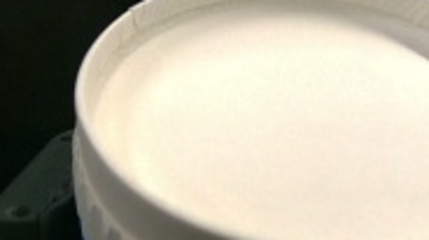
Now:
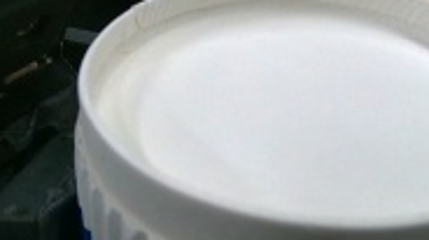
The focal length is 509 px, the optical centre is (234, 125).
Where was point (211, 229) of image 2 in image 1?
moved
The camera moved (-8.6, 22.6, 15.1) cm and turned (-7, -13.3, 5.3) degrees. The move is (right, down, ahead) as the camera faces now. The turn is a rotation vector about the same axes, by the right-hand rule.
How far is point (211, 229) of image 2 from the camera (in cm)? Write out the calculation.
Same point in image 1: it moved, so can't triangulate
Depth by eye ≈ 4.8 cm
